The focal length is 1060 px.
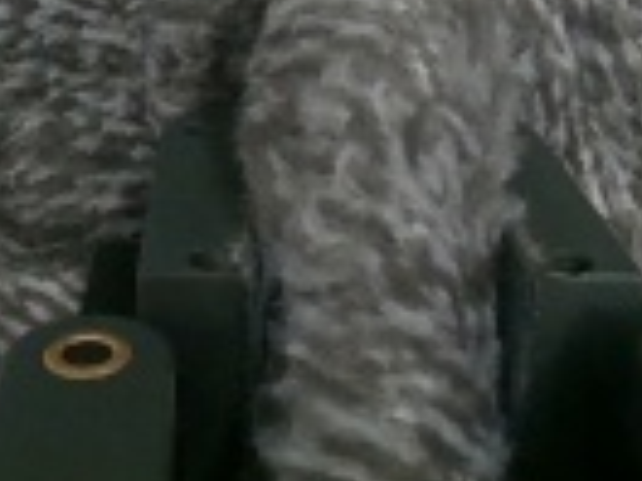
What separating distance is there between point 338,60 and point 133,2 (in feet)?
0.08

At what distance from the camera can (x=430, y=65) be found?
7.8 centimetres

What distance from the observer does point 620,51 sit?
92mm

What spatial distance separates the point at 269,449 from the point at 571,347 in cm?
2.2

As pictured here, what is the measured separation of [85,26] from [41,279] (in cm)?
2.2

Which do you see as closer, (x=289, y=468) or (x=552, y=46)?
(x=289, y=468)

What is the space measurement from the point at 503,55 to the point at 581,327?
0.02 m

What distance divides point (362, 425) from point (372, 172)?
0.02m

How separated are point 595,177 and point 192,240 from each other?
37 millimetres

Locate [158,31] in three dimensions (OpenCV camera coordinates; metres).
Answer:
(-0.014, -0.018, 0.089)

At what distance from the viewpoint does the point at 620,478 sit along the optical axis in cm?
7.2

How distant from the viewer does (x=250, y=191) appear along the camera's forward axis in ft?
0.26

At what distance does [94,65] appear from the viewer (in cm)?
9.0

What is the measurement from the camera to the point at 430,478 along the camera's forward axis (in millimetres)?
71

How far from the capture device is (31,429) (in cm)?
6.3

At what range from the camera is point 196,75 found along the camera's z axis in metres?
0.09

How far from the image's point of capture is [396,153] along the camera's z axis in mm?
75

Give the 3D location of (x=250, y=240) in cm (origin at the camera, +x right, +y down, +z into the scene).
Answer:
(-0.5, 0.0, 7.6)

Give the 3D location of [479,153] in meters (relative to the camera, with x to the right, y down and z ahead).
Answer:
(0.012, -0.007, 0.081)
